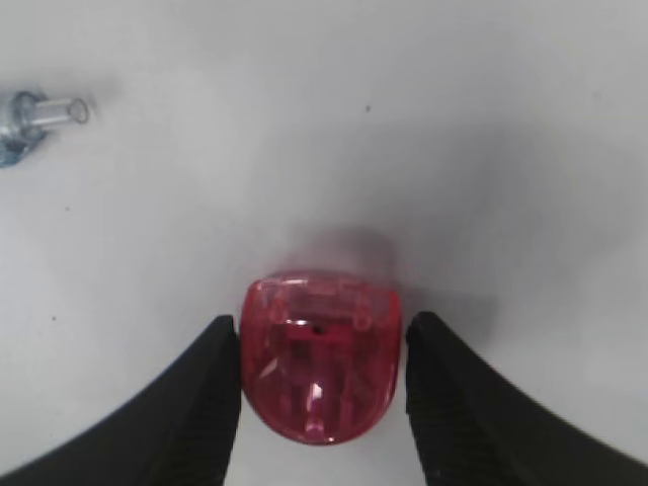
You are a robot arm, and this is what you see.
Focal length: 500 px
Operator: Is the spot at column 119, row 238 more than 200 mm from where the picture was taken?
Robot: Nope
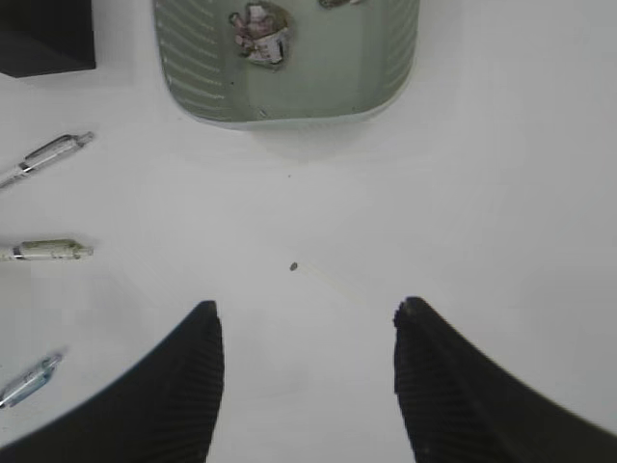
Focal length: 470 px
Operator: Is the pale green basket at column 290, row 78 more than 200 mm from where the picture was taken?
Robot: Yep
